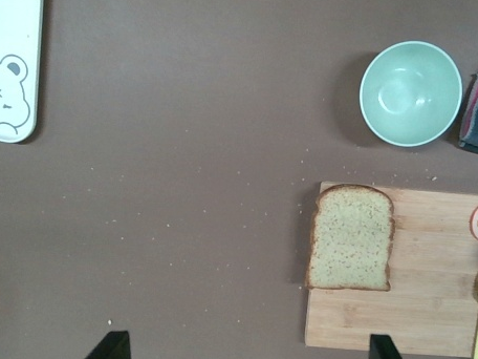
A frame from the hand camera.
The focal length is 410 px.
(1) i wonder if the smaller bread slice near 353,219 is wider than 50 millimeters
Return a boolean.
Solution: True
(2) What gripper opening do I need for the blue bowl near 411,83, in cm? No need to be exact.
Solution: 12 centimeters.
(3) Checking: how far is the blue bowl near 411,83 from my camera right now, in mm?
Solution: 502 millimeters.
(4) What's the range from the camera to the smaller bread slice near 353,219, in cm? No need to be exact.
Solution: 52 centimeters.
